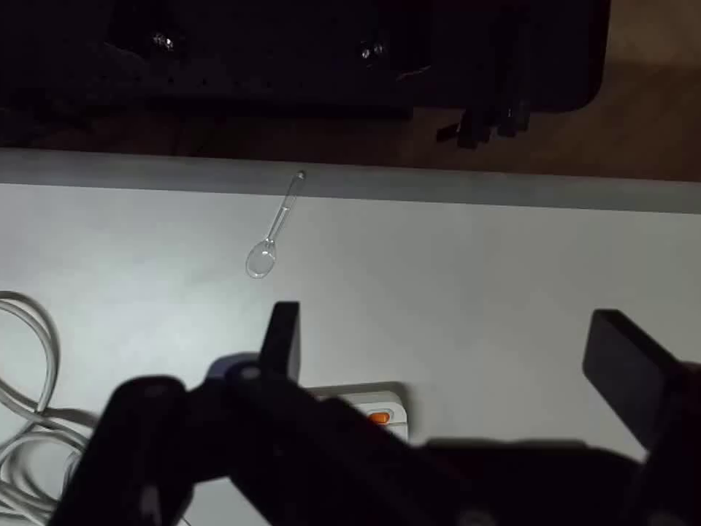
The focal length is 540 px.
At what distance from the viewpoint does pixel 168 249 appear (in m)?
0.557

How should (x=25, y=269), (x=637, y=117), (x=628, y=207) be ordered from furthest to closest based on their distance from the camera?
(x=637, y=117)
(x=628, y=207)
(x=25, y=269)

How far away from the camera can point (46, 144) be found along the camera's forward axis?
1.741ft

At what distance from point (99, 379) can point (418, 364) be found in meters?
0.350

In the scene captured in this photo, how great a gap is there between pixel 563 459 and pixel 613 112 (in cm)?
166.5

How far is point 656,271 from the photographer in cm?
61.6

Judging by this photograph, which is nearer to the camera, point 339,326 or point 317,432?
point 317,432

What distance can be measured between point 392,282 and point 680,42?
143.6 cm

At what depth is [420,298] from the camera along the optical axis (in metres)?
0.594

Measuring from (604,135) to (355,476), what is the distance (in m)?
1.673

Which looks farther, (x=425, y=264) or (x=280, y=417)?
(x=425, y=264)

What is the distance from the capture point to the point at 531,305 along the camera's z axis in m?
0.608

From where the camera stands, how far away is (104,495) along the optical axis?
0.263 ft

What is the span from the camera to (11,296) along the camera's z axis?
1.805ft

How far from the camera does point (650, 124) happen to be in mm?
1554

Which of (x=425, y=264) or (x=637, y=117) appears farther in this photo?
(x=637, y=117)

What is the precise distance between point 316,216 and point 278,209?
0.133 ft

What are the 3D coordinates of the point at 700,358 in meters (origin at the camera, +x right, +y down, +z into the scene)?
(0.418, 0.114, 0.643)

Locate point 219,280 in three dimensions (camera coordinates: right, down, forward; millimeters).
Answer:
(-140, 18, 568)

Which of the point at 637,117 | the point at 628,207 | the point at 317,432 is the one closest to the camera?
the point at 317,432

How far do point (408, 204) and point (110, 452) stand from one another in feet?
1.651

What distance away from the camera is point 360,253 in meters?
0.578

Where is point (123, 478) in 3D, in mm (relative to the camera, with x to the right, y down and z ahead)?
(-36, 34, 84)
